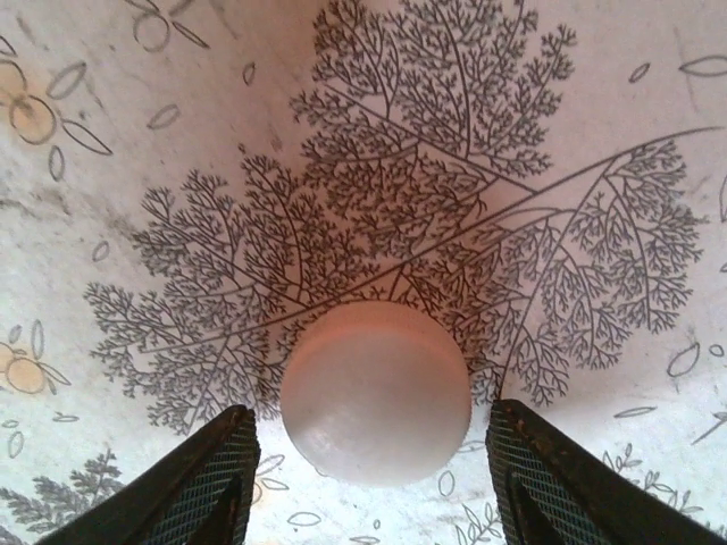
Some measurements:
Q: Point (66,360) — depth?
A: Around 10 cm.
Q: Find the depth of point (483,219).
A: I'd say 9 cm.
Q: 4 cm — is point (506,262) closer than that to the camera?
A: nope
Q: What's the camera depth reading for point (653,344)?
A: Maybe 9 cm.
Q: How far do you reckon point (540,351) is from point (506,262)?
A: Roughly 2 cm in a straight line.
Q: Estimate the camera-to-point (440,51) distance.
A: About 8 cm.
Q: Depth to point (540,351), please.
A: Point (540,351) sits about 9 cm away.
